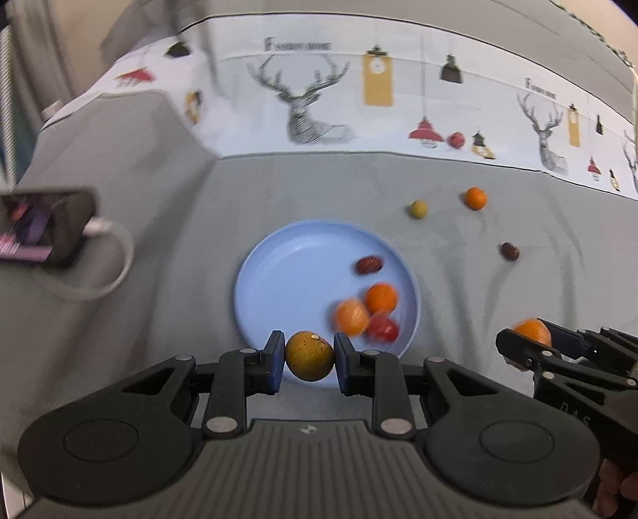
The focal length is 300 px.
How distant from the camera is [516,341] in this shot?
161 mm

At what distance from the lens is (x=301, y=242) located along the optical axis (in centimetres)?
36.1

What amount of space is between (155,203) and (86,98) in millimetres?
241

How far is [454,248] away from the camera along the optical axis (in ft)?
1.260

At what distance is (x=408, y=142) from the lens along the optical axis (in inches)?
20.51

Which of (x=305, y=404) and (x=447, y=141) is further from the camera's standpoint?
(x=447, y=141)

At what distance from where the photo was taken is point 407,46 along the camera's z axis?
0.454m

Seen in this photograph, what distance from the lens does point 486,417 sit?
5.6cm

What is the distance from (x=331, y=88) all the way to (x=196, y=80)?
0.253 m

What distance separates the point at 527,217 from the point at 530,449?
54.3cm

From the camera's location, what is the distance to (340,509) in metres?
0.037

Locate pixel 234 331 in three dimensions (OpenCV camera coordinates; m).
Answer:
(-0.079, 0.068, 0.296)

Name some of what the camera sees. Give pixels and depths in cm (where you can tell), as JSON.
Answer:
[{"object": "bench", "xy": [160, 224], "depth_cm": 28.4}, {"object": "yellow-brown fruit", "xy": [309, 356], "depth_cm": 12.5}, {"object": "white cable", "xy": [129, 250]}, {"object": "phone", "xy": [44, 226]}, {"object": "blue plate", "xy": [279, 276], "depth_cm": 33.8}]

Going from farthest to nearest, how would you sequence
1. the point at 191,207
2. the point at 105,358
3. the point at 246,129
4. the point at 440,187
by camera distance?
the point at 246,129, the point at 440,187, the point at 191,207, the point at 105,358

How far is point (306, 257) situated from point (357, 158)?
235mm

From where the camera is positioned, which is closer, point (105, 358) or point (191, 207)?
point (105, 358)

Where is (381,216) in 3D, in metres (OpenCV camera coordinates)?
(0.102, -0.071, 0.415)

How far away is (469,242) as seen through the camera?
393 mm
